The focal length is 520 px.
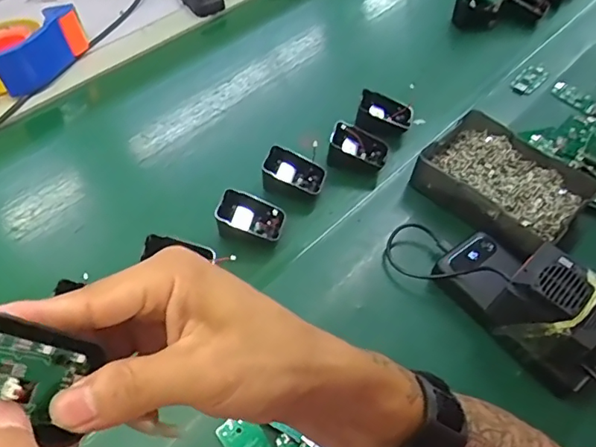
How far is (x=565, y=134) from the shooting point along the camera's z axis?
2.134ft

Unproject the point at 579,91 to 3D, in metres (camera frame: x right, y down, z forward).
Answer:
(0.387, -0.183, 0.745)

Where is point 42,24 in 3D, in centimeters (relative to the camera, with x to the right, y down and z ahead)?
(-33.8, -26.3, 66.4)

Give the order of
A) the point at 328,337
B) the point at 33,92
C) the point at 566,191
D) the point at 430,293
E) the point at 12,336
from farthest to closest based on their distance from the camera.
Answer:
the point at 33,92 → the point at 566,191 → the point at 430,293 → the point at 328,337 → the point at 12,336

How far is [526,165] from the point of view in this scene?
598 mm

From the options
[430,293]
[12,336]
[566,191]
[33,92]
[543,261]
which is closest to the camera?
[12,336]

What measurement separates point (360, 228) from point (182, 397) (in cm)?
37.5

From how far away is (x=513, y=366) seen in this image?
0.480 metres

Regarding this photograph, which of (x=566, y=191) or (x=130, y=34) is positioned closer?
(x=566, y=191)

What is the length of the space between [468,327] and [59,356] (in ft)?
1.312

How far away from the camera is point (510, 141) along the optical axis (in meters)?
0.605

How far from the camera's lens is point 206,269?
23.1cm

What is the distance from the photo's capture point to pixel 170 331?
0.224m

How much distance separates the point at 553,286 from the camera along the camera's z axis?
436 mm

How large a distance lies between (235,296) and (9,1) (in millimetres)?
847

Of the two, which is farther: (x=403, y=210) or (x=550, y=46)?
(x=550, y=46)

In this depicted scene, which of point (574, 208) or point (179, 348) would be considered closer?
point (179, 348)

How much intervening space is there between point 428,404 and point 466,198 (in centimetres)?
32.0

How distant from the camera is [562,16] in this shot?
861mm

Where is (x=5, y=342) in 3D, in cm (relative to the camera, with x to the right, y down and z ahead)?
(-10.8, 4.4, 18.5)

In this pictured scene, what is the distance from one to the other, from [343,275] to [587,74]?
508mm

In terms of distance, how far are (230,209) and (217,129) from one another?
189mm

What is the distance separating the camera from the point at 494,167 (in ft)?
1.959
